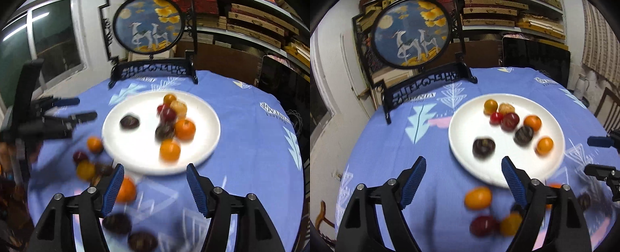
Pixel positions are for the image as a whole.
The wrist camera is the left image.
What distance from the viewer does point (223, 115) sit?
0.303 m

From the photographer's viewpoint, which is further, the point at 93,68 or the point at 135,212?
the point at 93,68

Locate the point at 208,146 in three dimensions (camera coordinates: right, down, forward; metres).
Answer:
(0.096, 0.035, 0.210)

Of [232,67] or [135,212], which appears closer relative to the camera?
[135,212]

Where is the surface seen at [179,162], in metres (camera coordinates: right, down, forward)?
(0.041, 0.062, 0.202)

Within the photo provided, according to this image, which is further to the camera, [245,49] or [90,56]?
[90,56]

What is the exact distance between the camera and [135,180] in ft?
0.640

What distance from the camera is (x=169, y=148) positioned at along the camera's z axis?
0.197 meters

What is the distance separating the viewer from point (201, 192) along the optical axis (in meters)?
0.073

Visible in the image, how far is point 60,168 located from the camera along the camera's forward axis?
0.215m

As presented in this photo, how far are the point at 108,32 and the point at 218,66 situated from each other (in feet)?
3.172

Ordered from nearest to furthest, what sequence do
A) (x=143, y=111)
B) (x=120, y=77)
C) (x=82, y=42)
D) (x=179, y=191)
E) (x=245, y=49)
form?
(x=179, y=191) → (x=143, y=111) → (x=120, y=77) → (x=245, y=49) → (x=82, y=42)

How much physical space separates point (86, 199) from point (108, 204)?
1.6cm

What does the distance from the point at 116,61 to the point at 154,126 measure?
41.0 cm

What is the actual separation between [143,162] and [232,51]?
115.8 centimetres

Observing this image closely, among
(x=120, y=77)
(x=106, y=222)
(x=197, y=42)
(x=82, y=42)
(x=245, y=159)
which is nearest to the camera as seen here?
(x=106, y=222)

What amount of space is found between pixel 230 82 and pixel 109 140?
57.6cm

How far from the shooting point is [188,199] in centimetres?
16.2

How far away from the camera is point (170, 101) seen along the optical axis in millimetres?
310

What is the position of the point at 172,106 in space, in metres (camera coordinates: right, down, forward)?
(0.040, -0.045, 0.287)

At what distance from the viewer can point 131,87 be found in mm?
482

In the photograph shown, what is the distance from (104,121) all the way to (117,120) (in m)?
0.063

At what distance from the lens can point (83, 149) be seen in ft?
0.835
